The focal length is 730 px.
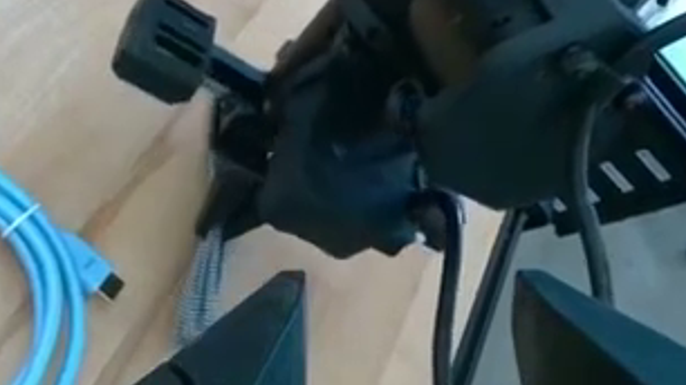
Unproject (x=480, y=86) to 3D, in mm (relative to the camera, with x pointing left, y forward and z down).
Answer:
(-41, 213, -32)

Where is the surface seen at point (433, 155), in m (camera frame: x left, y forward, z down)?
(-0.029, 0.230, -0.012)

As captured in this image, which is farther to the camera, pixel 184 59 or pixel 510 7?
pixel 184 59

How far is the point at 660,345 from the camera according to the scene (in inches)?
3.12

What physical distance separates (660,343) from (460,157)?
153 millimetres

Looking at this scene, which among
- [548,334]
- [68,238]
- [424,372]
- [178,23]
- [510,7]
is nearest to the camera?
[548,334]

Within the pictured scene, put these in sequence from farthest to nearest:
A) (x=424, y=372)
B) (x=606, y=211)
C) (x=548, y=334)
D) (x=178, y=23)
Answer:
(x=606, y=211), (x=424, y=372), (x=178, y=23), (x=548, y=334)

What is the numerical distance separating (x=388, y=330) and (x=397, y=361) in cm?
1.9

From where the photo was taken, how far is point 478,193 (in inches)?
9.55

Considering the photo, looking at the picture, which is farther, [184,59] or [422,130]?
[184,59]

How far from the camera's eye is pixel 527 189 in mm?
243

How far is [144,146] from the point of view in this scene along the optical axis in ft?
1.259

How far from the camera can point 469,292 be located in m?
0.496

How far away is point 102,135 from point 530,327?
314 millimetres

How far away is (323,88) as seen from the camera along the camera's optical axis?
0.285 meters

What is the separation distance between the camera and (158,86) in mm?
299

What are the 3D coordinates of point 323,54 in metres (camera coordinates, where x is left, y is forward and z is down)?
(0.008, 0.288, -0.055)

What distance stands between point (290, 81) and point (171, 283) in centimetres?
13.2

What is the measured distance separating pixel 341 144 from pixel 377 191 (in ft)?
0.077

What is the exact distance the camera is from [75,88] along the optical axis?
37.0 centimetres

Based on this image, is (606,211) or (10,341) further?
(606,211)

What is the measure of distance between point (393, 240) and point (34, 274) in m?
0.158

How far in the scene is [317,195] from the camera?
275 millimetres
